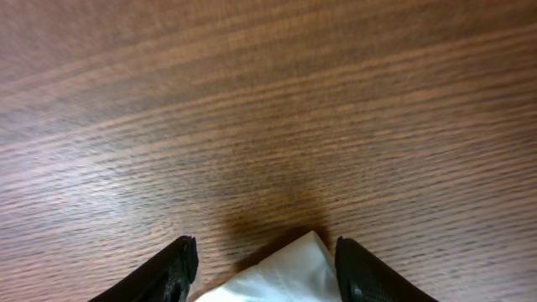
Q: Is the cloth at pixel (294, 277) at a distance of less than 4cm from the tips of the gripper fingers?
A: yes
